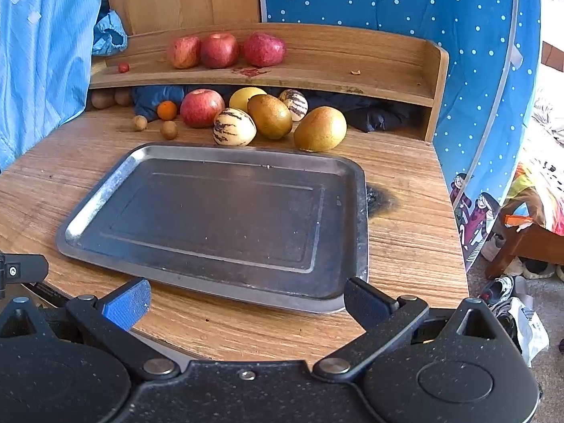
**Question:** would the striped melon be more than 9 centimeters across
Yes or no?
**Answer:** No.

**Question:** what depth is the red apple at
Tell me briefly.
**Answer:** Depth: 42.0 centimeters.

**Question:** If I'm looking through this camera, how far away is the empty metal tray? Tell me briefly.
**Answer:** 33.4 centimeters, roughly.

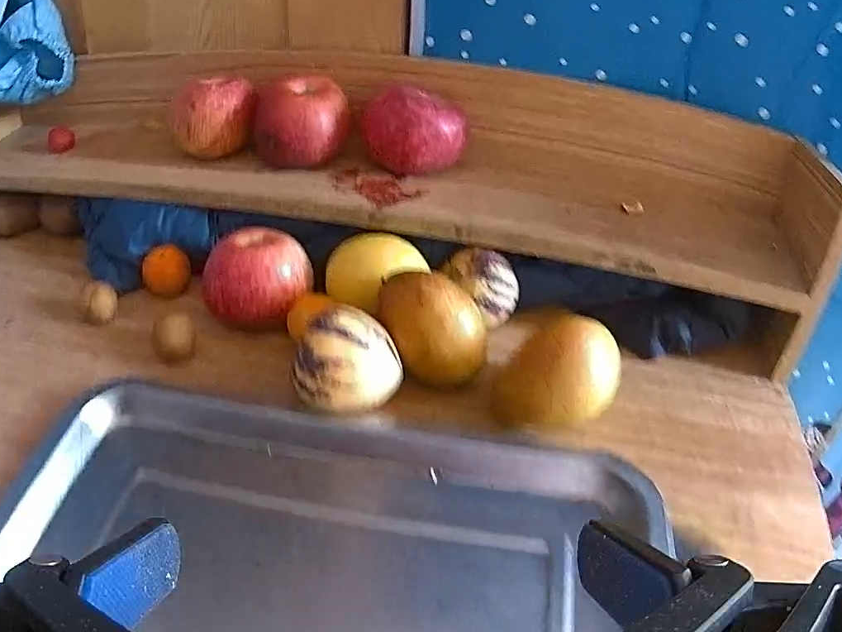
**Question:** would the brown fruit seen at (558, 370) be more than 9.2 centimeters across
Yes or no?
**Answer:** No.

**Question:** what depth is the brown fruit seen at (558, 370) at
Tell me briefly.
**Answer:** Depth: 29.2 centimeters.

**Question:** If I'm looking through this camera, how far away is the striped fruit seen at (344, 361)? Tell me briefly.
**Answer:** 29.6 centimeters, roughly.

